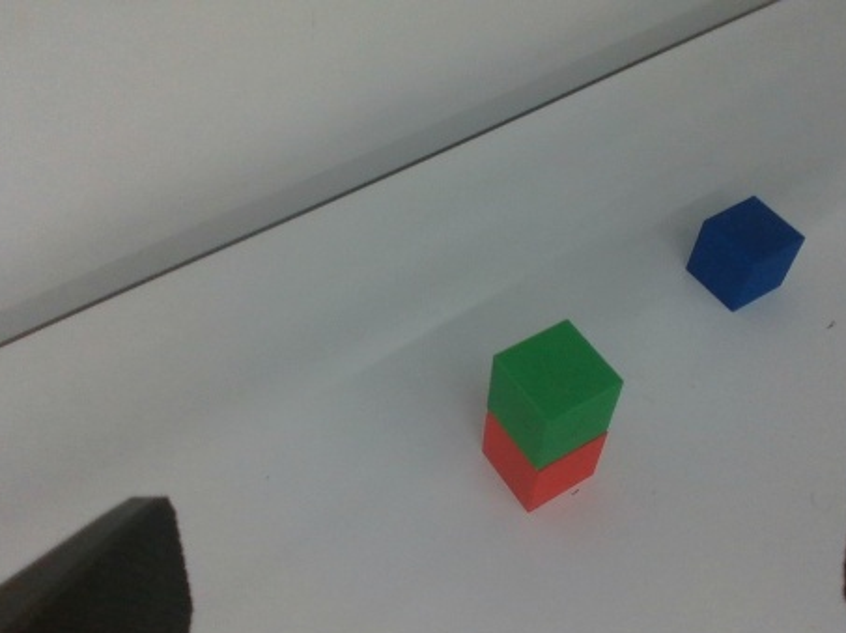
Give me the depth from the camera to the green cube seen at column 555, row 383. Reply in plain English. The green cube seen at column 555, row 383 has a depth from the camera of 0.428 meters.
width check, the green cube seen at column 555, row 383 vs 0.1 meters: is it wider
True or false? False.
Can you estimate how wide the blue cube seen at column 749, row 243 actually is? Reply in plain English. A gripper closing on the blue cube seen at column 749, row 243 needs an opening of about 0.069 meters.
